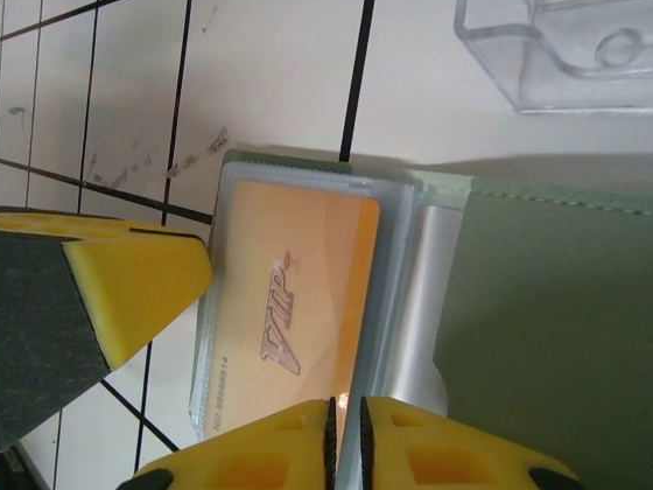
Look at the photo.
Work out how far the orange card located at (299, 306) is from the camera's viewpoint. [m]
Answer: Approximately 0.126m
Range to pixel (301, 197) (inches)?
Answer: Approximately 4.9in
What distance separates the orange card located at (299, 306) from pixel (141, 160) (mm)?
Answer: Approximately 136mm
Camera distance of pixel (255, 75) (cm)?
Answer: Approximately 16.3cm
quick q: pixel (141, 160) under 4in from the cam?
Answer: No
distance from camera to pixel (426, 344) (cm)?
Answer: Approximately 10.7cm
